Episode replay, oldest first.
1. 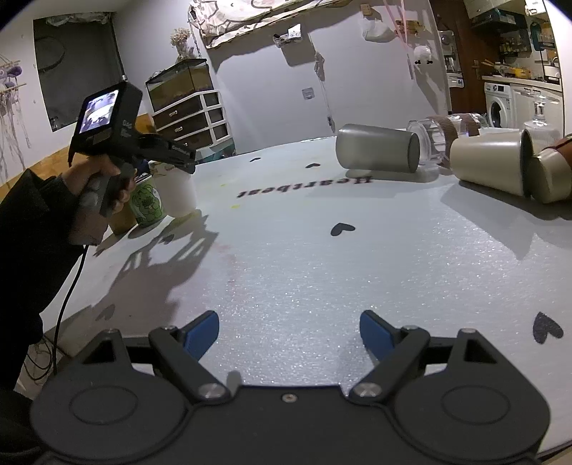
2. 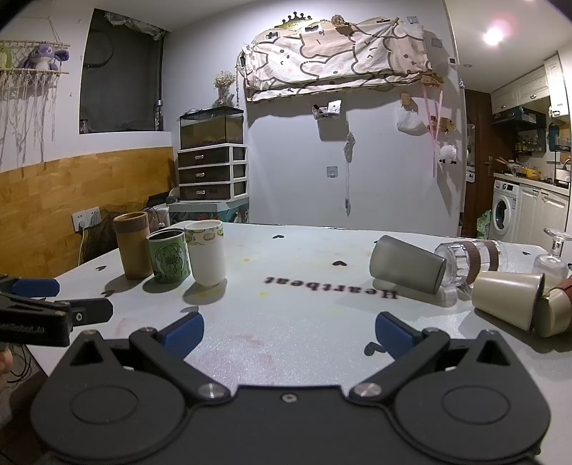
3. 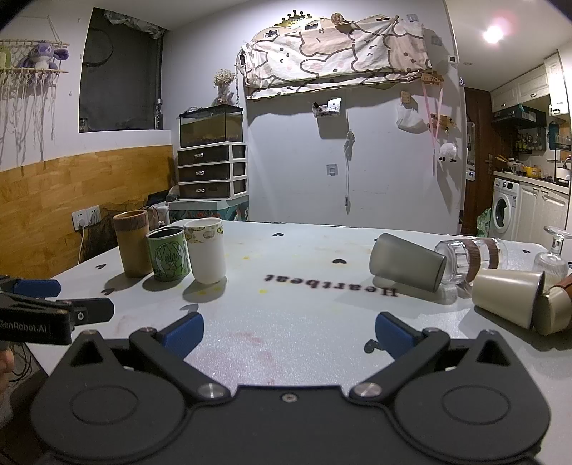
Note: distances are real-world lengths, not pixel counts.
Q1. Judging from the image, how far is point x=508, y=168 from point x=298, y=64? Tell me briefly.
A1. Estimated: 2770 mm.

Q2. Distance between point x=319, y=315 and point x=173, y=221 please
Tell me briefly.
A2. About 1192 mm apart.

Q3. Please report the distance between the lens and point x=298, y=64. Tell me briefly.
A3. Estimated at 1093 mm.

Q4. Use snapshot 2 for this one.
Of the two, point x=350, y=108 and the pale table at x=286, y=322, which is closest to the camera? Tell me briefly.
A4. the pale table at x=286, y=322

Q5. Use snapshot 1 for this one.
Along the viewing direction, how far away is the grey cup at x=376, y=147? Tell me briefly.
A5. 339 mm or so.

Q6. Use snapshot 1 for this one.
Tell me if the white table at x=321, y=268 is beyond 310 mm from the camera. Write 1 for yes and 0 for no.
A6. 0

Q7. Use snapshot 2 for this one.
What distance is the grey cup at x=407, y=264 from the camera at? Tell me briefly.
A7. The depth is 374 mm.

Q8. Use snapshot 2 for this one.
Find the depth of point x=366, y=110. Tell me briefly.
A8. Roughly 1113 mm from the viewpoint.

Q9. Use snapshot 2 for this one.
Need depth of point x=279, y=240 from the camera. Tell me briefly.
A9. Depth: 656 mm.

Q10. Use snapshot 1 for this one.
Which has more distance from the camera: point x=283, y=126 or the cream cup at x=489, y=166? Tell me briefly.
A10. Point x=283, y=126 lies farther out.

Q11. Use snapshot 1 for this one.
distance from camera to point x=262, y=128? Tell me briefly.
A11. That's 1283 mm.

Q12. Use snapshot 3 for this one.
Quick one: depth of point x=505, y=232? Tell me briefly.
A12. Roughly 2101 mm.

